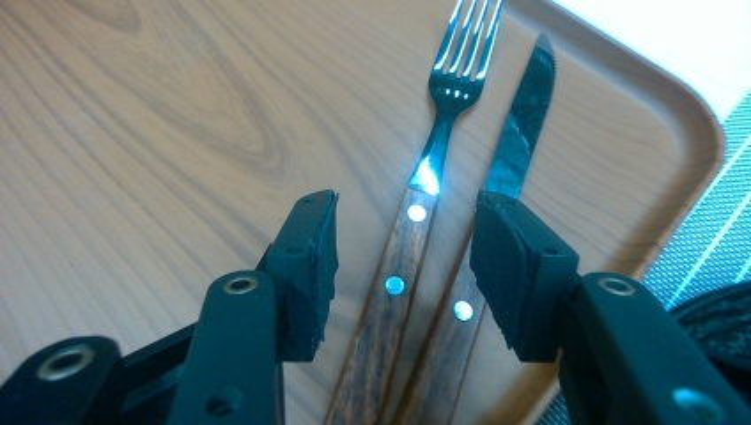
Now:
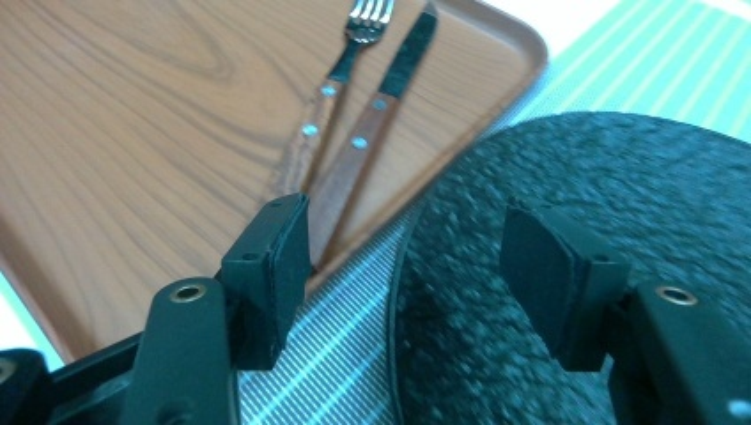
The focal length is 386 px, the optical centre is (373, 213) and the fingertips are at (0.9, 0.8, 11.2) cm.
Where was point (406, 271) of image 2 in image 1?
out of view
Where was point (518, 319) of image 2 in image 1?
out of view
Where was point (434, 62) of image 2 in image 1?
[554, 144]
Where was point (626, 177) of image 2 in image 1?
out of view
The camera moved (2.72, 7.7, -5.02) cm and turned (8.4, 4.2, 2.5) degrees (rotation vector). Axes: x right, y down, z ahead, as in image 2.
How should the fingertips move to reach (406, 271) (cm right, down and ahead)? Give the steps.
In image 1: out of view, so can't triangulate
Estimated depth ~ 12.5 cm
Right of the camera = (x - centre x) * depth / focal length = (406 - 373) * 12.5 / 386 = 1.1 cm
Down from the camera = (y - centre y) * depth / focal length = (271 - 213) * 12.5 / 386 = 1.9 cm
From the fingertips = (right, down, depth) - fingertips = (1.1, 1.9, 12.5) - (0.9, 0.8, 11.2) = (0.2, 1.1, 1.3) cm
Would the fingertips close on that exact spot? maybe
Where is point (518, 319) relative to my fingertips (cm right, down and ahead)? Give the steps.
In image 1: out of view, so can't triangulate
Estimated depth ~ 12.9 cm
Right of the camera = (x - centre x) * depth / focal length = (518 - 373) * 12.9 / 386 = 4.8 cm
Down from the camera = (y - centre y) * depth / focal length = (319 - 213) * 12.9 / 386 = 3.5 cm
From the fingertips = (right, down, depth) - fingertips = (4.8, 3.5, 12.9) - (0.9, 0.8, 11.2) = (3.9, 2.7, 1.7) cm
Would the fingertips close on that exact spot? no
